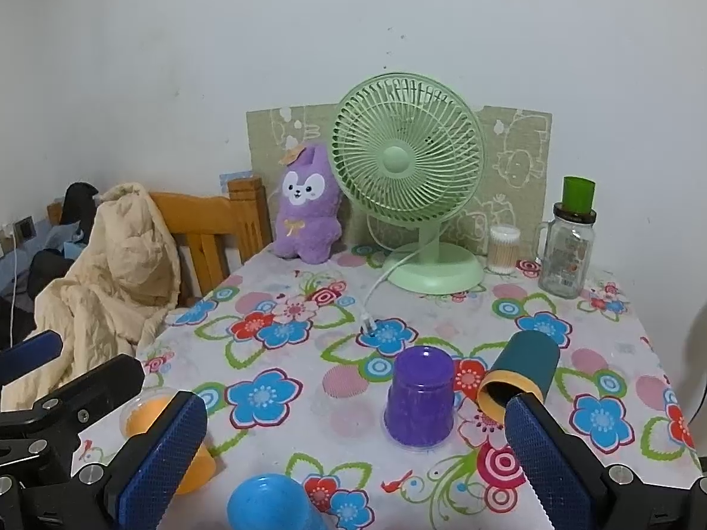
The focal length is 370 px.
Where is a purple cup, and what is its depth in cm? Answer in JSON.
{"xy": [421, 398], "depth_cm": 28.9}
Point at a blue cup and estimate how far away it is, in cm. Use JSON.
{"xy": [282, 529], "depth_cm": 17.9}
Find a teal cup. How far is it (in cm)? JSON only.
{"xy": [520, 373], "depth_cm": 31.3}
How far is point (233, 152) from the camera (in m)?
0.74
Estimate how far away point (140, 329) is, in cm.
67.4
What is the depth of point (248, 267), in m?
0.68
